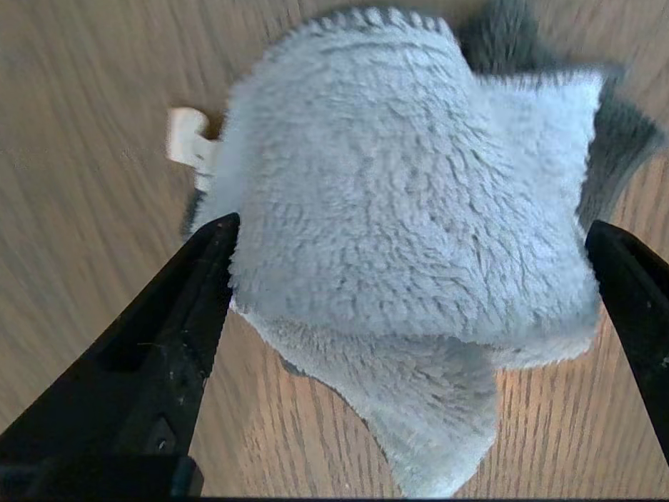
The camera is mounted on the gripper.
The camera is separated from point (208, 158) by 15.0 centimetres.
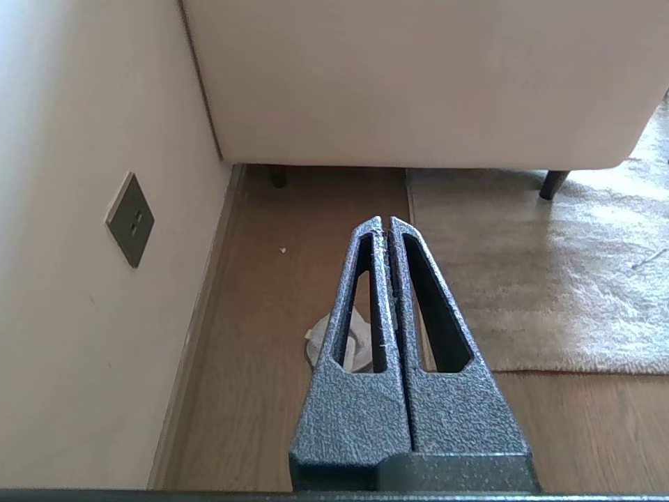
The camera is separated from point (17, 364) by 36.6 centimetres.
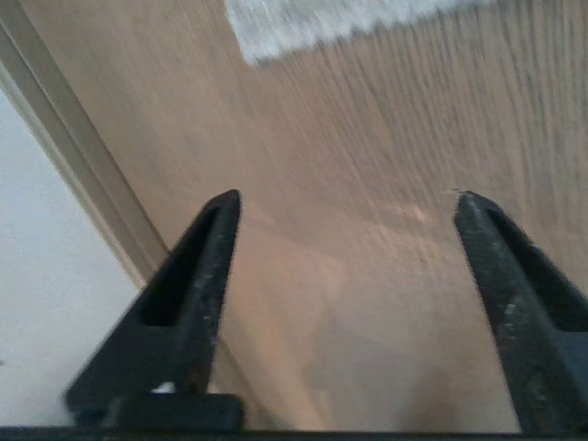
The camera is separated from point (290, 166) by 32.3 centimetres.
